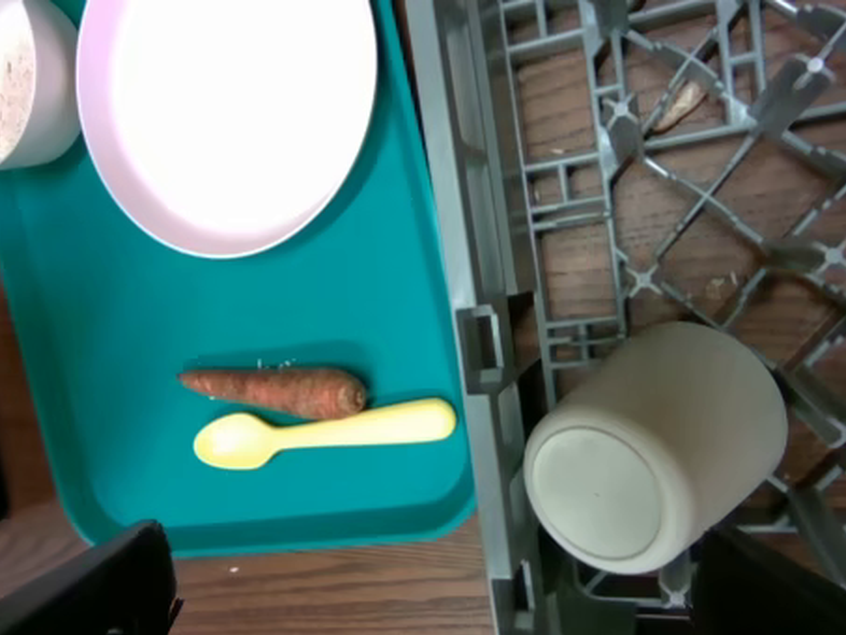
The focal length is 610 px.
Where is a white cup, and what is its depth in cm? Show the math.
Location: (658, 441)
Edge pixels: (591, 379), (721, 518)
Size in the image = sqrt((721 - 591)^2 + (518 - 379)^2) = 190 px
Physical size ≈ 5.7 cm
Distance from the camera = focal length * physical size / size in the image = 610 * 5.7 / 190 = 18.3 cm
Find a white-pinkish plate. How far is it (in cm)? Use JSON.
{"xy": [226, 84], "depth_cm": 32.9}
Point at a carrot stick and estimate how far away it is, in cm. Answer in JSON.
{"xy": [310, 393], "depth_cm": 31.2}
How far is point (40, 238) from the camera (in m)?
0.396
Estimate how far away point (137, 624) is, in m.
0.085
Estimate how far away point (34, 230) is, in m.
0.397
